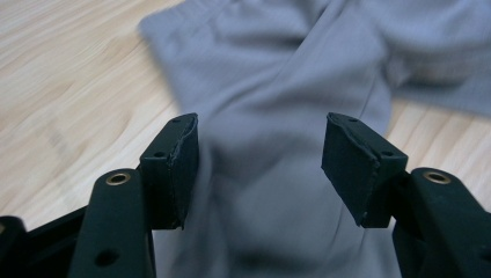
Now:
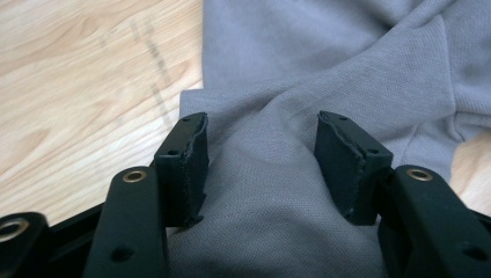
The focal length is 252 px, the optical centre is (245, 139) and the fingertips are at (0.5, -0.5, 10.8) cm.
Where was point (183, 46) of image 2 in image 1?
[82, 129]
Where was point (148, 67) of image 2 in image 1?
[49, 155]
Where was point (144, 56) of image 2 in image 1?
[45, 145]
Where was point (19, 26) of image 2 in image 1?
out of view
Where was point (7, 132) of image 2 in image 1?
out of view
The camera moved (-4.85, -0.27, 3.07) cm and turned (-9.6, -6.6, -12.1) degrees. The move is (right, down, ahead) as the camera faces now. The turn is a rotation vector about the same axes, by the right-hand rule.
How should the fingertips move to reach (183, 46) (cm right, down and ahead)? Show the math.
Same point in image 1: (82, 129)
Lens distortion: small
Corrected for the turn = (82, 129) rotated by (9.6, 6.6, 12.1) degrees = (126, 58)
Parallax in x = 126 - 183 = -57 px
Pixels from centre = 126 - 245 = -119 px
Depth = (focal length × move right - pixels from centre × move ahead) / parallax = (252 × (-4.85) - (-119) × 3.07) / (-57) = (-1222.2 - (-365.33)) / (-57) = -856.87 / (-57) = 15.0 cm
Right of the camera = (x - centre x) × depth / focal length = (183 - 245) × 15.0 / 252 = -3.7 cm
Down from the camera = (y - centre y) × depth / focal length = (46 - 139) × 15.0 / 252 = -5.5 cm
From the fingertips = (right, down, depth) - fingertips = (-3.7, -5.5, 15.0) - (0.5, -0.5, 10.8) = (-4.2, -5.0, 4.2) cm
If I closed now, would that point be between the fingertips? no
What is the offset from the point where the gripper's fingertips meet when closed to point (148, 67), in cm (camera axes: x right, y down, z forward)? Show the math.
Same point in image 1: (49, 155)
Lens distortion: small
Corrected for the turn = (49, 155) rotated by (9.6, 6.6, 12.1) degrees = (94, 77)
Parallax in x = 94 - 148 = -54 px
Pixels from centre = 94 - 245 = -151 px
Depth = (focal length × move right - pixels from centre × move ahead) / parallax = (252 × (-4.85) - (-151) × 3.07) / (-54) = (-1222.2 - (-463.57)) / (-54) = -758.63 / (-54) = 14.0 cm
Right of the camera = (x - centre x) × depth / focal length = (148 - 245) × 14.0 / 252 = -5.4 cm
Down from the camera = (y - centre y) × depth / focal length = (67 - 139) × 14.0 / 252 = -4.0 cm
From the fingertips = (right, down, depth) - fingertips = (-5.4, -4.0, 14.0) - (0.5, -0.5, 10.8) = (-5.9, -3.5, 3.2) cm
If I closed now, would that point be between the fingertips? no
